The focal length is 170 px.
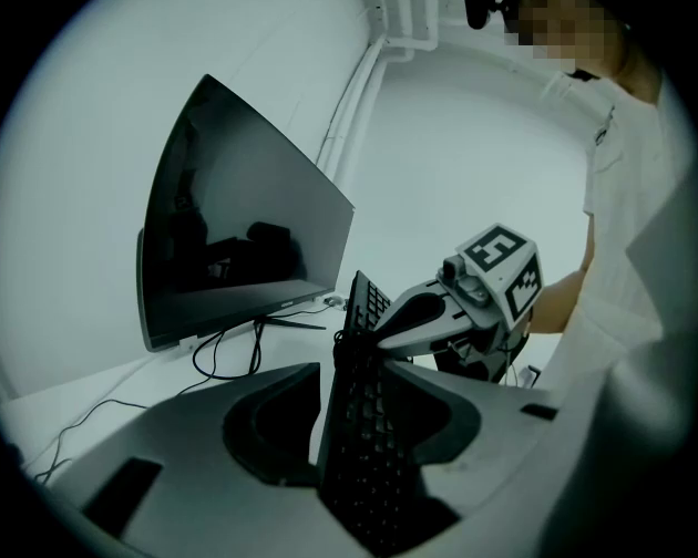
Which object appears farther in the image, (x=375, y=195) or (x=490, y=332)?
(x=375, y=195)

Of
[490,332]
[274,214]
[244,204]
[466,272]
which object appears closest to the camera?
[490,332]

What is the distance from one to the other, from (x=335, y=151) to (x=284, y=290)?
68.9 centimetres

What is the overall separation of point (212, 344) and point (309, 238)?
0.366 metres

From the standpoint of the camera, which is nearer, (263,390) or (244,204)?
(263,390)

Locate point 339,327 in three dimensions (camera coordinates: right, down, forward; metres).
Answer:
(-0.036, 0.186, 0.627)

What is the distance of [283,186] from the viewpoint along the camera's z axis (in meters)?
0.295

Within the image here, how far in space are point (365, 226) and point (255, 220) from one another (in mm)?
900

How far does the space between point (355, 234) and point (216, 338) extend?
3.170ft

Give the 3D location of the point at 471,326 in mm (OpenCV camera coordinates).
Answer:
(114, 44, 132)

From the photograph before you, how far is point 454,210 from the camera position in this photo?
920 mm

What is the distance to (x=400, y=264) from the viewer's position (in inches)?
41.31

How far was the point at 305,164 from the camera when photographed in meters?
0.326

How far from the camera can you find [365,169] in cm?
105.0

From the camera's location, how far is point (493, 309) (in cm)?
12.6

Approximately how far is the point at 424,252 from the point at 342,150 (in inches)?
32.61

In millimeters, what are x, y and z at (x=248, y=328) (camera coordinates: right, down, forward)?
(-290, 143, 431)

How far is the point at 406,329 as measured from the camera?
0.548ft

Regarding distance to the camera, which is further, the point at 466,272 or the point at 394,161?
the point at 394,161

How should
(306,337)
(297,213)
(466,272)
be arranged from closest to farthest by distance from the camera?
(466,272) → (297,213) → (306,337)

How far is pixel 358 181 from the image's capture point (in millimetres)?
1069

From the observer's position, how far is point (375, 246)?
1.081 m

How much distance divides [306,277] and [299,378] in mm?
434
